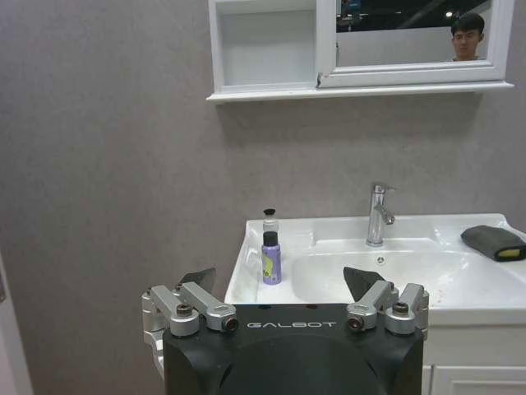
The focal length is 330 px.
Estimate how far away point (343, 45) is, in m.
0.828
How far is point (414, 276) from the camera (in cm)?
90.2
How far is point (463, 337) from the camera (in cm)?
58.7
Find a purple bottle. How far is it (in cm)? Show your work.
Location: (271, 250)
Endpoints: (271, 231), (271, 284)
Apparent size = 284 - 231 = 53 px
True size: about 12.2 cm
Depth = focal length * true size / apparent size = 330 * 12.2 / 53 = 76.0 cm
